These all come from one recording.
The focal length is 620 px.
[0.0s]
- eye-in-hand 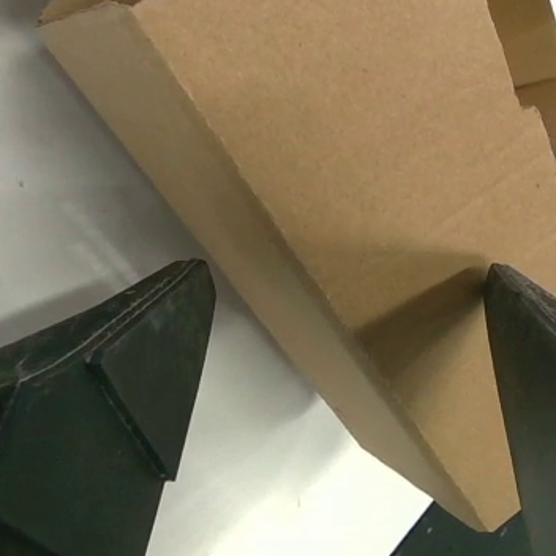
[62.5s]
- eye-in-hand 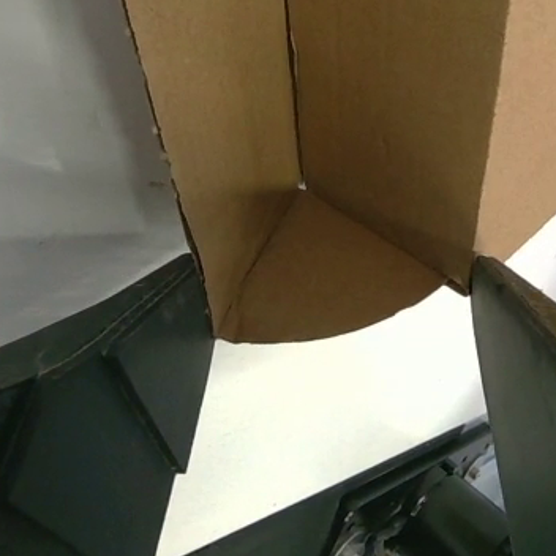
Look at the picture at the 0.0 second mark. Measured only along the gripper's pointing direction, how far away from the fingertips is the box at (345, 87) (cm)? 1.4
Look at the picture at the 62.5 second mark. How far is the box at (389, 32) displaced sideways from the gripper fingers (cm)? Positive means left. -1.0
